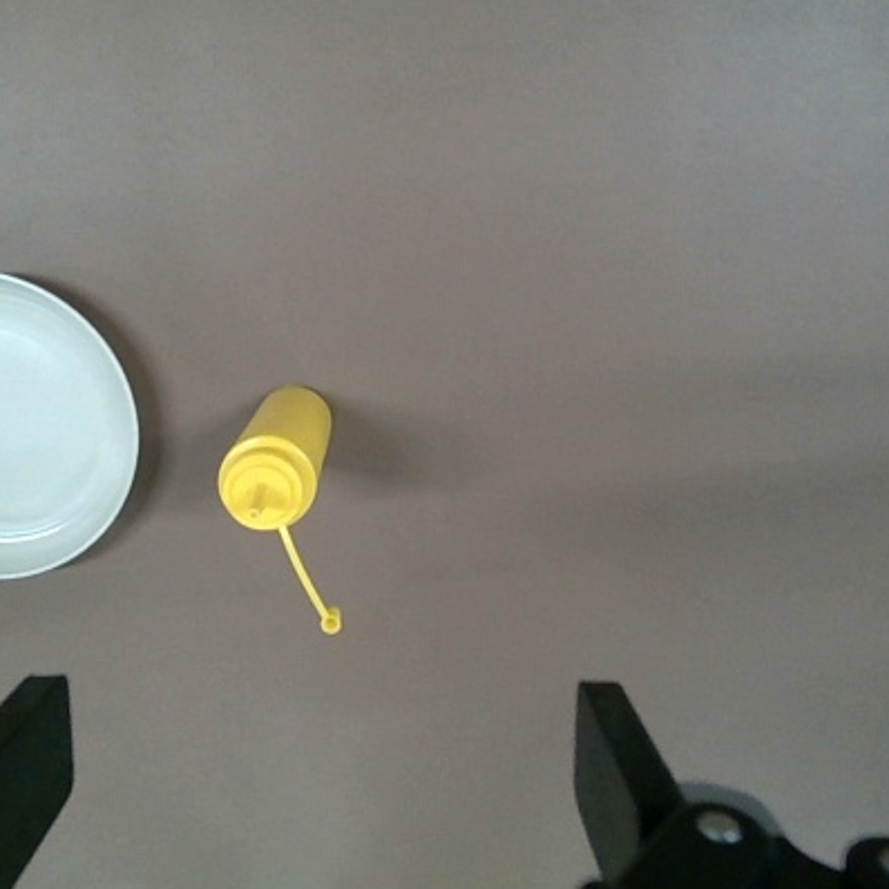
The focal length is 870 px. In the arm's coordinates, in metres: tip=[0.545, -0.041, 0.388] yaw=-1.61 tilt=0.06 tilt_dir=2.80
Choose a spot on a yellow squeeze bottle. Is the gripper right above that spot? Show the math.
Yellow squeeze bottle: pixel (271, 472)
Going straight down, the gripper lands at: (374, 376)
Offset right in the picture ≈ -0.046 m
Offset up in the picture ≈ -0.022 m
Picture right, in the arm's axes = (cos(yaw), sin(yaw)) = (cos(-1.61), sin(-1.61)) = (-0.039, -0.999)
Picture up, in the arm's axes = (-sin(yaw), cos(yaw)) = (0.999, -0.039)
Move = offset right * picture right + offset up * picture up = -0.046 * (-0.039, -0.999) + (-0.022) * (0.999, -0.039) = (-0.020, 0.047) m
New position = tip + move = (0.545, -0.041) + (-0.020, 0.047) = (0.525, 0.006) m
Distance to move = sqrt((-0.020)^2 + 0.047^2) = 0.051 m
Lined up (within 0.02 m)? 0.051 >= 0.02, so no
